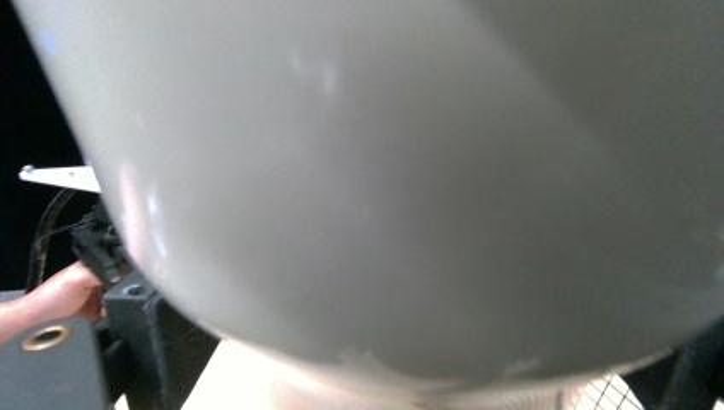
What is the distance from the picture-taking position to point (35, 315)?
34.3 centimetres

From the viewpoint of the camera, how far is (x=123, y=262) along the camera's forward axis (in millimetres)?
333

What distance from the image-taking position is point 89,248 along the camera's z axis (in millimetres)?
330

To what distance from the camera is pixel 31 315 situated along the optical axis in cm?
34.2
